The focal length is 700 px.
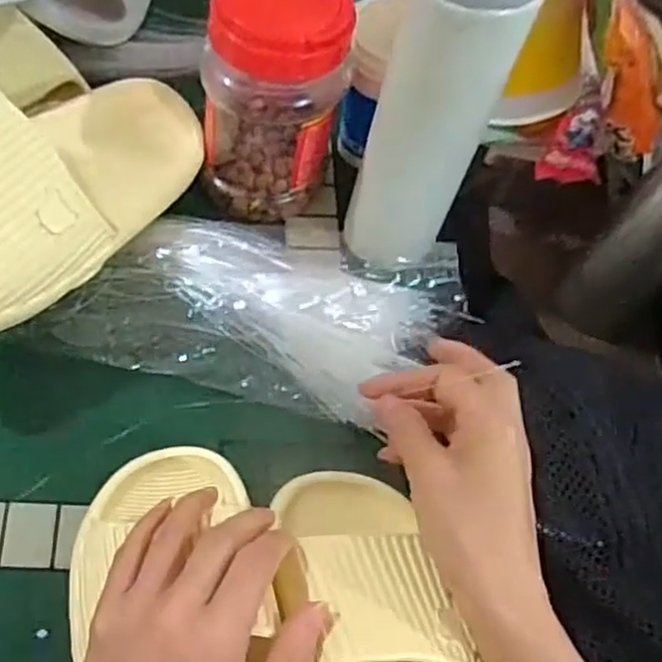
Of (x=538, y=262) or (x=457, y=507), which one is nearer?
(x=457, y=507)

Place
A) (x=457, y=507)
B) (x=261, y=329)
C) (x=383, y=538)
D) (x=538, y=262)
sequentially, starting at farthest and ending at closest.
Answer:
(x=538, y=262)
(x=261, y=329)
(x=383, y=538)
(x=457, y=507)

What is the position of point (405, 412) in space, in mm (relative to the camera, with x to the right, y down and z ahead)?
(35, 45, 378)

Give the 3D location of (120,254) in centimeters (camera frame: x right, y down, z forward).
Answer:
(-14.8, -5.1, 48.0)

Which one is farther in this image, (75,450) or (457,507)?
(75,450)

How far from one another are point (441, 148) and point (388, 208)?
0.151 ft

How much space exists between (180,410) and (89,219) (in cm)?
12.7

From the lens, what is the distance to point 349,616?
318 mm

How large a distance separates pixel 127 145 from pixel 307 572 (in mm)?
313

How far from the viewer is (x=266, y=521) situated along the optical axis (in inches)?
13.40

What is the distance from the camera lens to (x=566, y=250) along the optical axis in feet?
1.809

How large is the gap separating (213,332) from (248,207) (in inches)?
4.44

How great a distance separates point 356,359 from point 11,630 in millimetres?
258

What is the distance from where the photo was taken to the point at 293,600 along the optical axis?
32.6 centimetres

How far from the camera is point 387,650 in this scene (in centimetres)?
30.9

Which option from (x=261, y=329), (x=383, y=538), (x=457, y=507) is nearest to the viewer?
(x=457, y=507)

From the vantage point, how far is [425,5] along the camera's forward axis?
0.389 m

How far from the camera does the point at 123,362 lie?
1.398 feet

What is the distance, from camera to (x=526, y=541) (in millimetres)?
330

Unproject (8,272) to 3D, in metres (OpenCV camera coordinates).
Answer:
(-0.180, -0.032, 0.369)

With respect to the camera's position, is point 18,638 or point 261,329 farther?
point 261,329

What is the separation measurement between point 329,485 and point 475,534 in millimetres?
100

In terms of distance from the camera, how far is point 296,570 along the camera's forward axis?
338 millimetres
